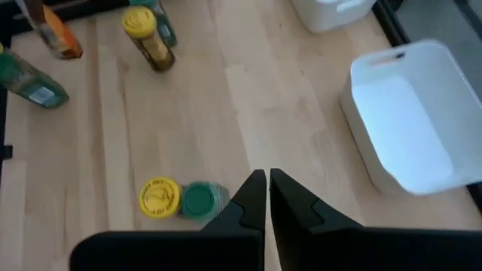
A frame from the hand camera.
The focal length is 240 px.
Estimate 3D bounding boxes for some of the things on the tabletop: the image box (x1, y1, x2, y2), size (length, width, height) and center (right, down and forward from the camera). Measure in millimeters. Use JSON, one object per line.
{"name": "yellow lid spice jar", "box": [123, 6, 175, 72], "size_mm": [49, 47, 109], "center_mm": [-148, -154, 410]}

